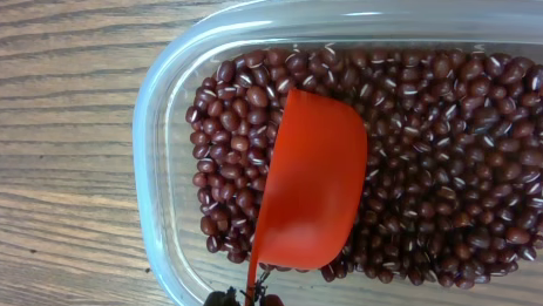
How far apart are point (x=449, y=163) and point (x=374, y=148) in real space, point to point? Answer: 2.9 cm.
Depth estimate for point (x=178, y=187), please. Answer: 19.7 cm.
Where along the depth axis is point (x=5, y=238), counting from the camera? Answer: 22.8 cm.
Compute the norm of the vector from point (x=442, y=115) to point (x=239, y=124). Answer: 7.5 cm.
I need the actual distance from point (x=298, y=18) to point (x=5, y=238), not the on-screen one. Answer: 22.0 cm.
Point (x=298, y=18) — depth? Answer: 15.4 cm.
